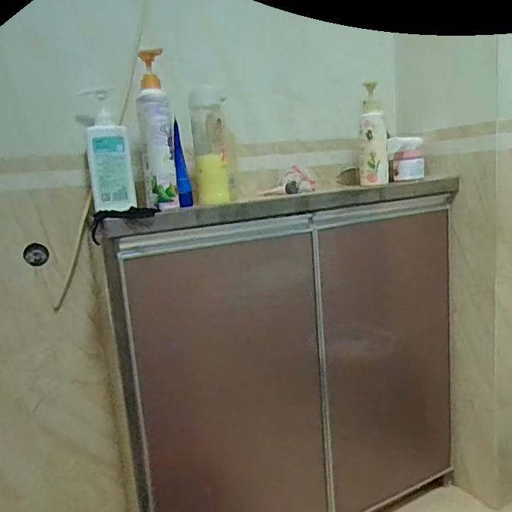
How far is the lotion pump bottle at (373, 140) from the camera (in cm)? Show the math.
Edge pixels: (373, 81), (373, 185)
Real size ≈ 22.7 cm
Size in the image = 185 - 81 = 104 px
Focal length ≈ 470 px
Distance from the camera = focal length · real size / size in the image = 470 · 22.7 / 104 = 102.6 cm
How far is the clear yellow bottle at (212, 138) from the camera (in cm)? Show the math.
Edge pixels: (204, 86), (214, 205)
Real size ≈ 22.1 cm
Size in the image = √((214 - 204)² + (205 - 86)²) = 119 px
Distance from the camera = focal length · real size / size in the image = 470 · 22.1 / 119 = 87.3 cm
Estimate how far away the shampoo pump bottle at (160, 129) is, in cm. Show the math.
Edge pixels: (147, 49), (164, 210)
Real size ≈ 27.4 cm
Size in the image = √((164 - 147)² + (210 - 49)²) = 162 px
Distance from the camera = focal length · real size / size in the image = 470 · 27.4 / 162 = 79.5 cm
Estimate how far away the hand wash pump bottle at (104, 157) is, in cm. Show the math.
Edge pixels: (99, 88), (116, 211)
Real size ≈ 22.4 cm
Size in the image = √((116 - 99)² + (211 - 88)²) = 124 px
Distance from the camera = focal length · real size / size in the image = 470 · 22.4 / 124 = 84.9 cm
